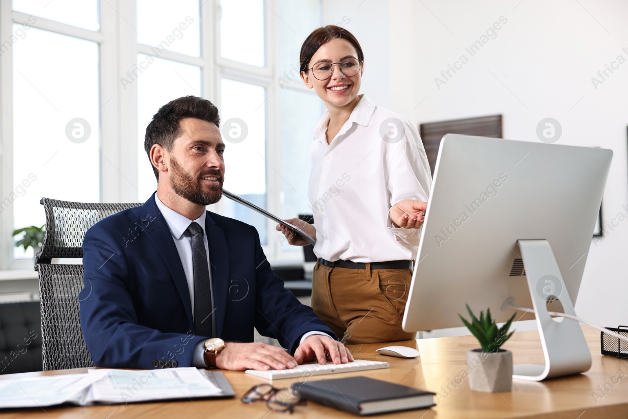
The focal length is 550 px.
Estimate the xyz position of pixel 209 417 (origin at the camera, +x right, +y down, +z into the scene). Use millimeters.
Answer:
(-161, 318, 834)

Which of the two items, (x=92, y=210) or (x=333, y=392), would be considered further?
(x=92, y=210)

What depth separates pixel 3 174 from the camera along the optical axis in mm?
3166

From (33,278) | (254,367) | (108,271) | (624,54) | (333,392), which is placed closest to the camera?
(333,392)

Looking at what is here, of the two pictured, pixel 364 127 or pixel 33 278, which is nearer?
pixel 364 127

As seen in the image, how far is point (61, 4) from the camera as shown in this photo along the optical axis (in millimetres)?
3527

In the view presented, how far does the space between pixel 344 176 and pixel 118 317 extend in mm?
896

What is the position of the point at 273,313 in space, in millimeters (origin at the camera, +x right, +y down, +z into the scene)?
(-124, 320, 1681)

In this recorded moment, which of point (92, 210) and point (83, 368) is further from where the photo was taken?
point (92, 210)

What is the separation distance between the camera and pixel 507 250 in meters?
1.15

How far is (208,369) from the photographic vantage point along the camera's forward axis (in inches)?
48.3

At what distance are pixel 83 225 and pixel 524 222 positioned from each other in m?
1.30

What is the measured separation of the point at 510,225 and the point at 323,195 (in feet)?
2.90

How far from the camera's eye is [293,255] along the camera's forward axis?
17.1 feet

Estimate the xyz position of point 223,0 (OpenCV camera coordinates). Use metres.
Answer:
(-0.77, -1.79, 4.68)

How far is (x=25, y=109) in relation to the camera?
3.29 m

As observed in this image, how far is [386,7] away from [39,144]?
3345 millimetres

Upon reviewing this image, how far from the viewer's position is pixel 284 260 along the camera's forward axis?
4738mm

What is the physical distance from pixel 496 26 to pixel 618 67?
1.08 metres

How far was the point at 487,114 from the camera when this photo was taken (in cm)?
491

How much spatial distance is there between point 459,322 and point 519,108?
4.05 metres

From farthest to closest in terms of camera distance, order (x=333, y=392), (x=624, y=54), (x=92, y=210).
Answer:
(x=624, y=54)
(x=92, y=210)
(x=333, y=392)

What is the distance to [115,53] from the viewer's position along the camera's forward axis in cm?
378
